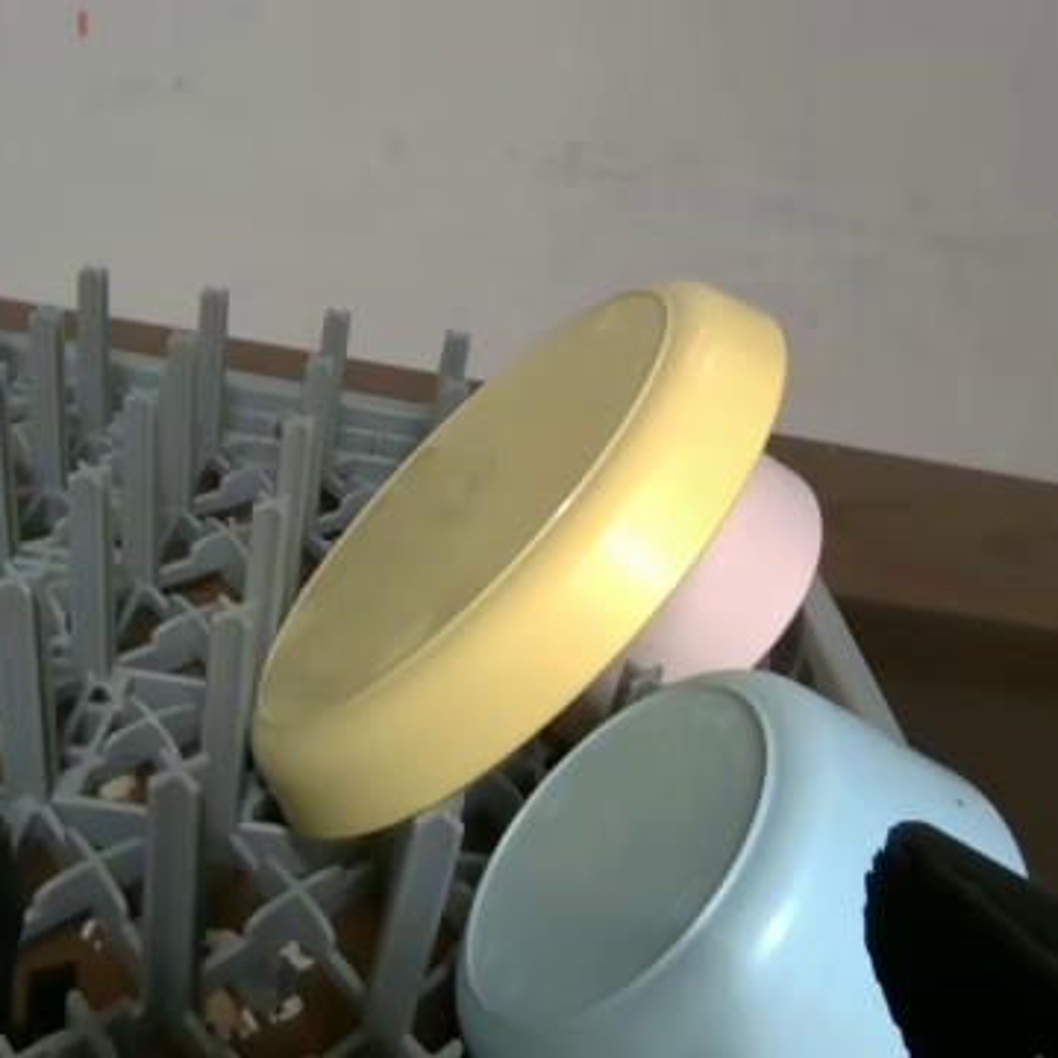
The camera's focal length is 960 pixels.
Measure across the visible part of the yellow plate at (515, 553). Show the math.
Real size ≈ 15.9 cm
Edge pixels: (276, 793), (756, 313)
Size in the image = √((756 - 276)² + (793 - 313)²) = 679 px
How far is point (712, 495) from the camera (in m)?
0.186
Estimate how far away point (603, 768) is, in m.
0.203
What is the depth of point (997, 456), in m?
0.642
